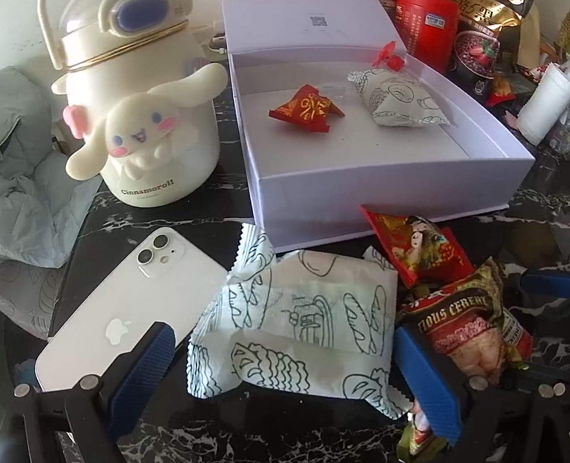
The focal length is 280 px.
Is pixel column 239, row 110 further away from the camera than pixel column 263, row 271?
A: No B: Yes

B

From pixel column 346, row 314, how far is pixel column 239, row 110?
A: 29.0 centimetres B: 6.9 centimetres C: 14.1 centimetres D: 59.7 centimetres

C

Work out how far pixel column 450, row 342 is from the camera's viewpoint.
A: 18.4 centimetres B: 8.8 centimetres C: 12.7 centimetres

B

